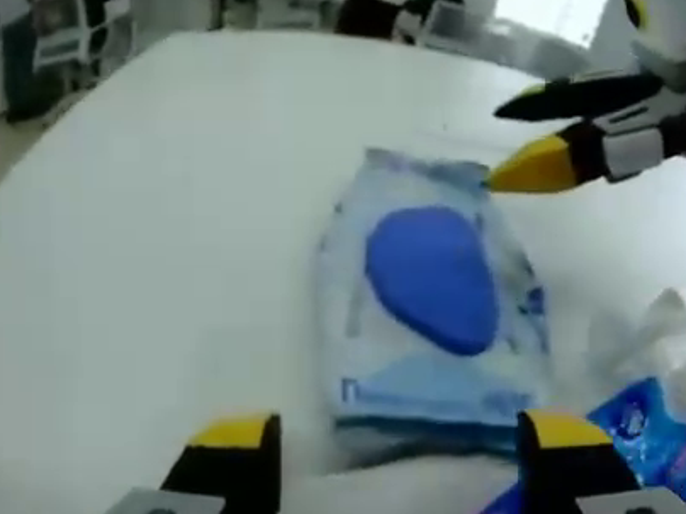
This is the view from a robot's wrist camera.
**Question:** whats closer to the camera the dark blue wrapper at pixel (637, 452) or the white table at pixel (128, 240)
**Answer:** The dark blue wrapper.

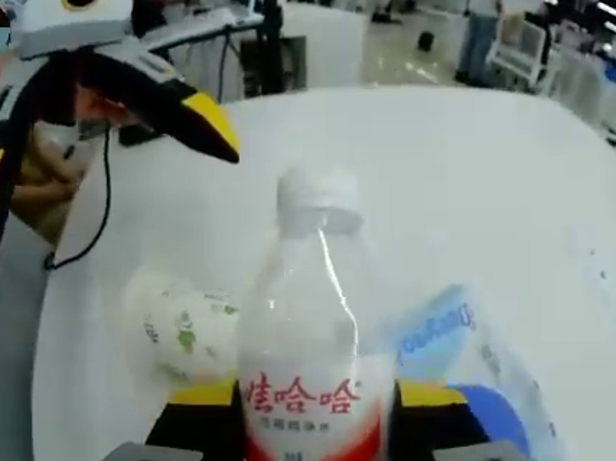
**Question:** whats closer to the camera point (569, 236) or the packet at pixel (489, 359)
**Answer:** The packet at pixel (489, 359).

